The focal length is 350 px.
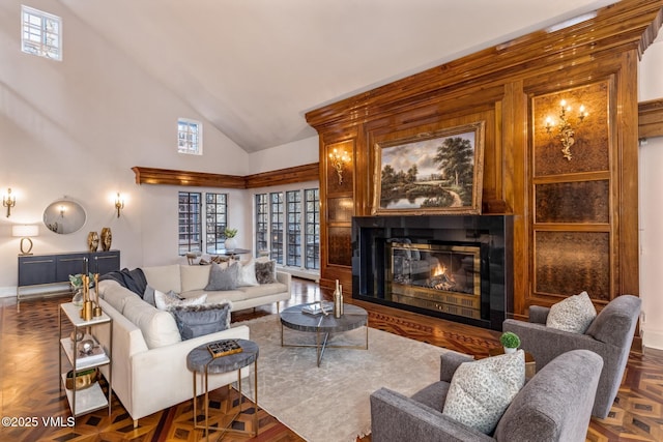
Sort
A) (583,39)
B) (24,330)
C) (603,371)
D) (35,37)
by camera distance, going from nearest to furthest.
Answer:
(603,371) → (583,39) → (24,330) → (35,37)

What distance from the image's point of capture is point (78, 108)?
753 centimetres

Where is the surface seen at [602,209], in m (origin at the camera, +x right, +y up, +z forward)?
(3.04, 0.13, 3.89)

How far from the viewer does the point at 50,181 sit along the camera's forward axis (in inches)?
285

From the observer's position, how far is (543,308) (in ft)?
10.9

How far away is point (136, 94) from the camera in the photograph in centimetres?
832

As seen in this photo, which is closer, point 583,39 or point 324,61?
point 583,39

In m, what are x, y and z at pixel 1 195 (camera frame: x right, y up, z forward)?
(-6.44, 0.51, 6.77)

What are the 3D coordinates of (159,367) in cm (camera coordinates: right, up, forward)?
(-127, -109, 256)

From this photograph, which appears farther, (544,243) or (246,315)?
(246,315)

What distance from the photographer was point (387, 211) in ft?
19.2

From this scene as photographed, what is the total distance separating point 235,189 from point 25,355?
6.81 metres

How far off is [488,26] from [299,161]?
17.2ft

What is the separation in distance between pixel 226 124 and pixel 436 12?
642cm

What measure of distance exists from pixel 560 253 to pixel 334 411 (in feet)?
10.9

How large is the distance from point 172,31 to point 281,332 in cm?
597

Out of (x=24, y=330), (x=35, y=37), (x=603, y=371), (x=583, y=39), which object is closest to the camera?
(x=603, y=371)

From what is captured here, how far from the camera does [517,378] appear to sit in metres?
1.53

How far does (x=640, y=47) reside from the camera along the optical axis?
3.77 m

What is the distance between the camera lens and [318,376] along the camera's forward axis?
10.9ft

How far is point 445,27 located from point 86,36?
7728 mm

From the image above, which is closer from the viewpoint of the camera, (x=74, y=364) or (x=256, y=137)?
(x=74, y=364)

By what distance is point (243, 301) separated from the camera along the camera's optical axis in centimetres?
516
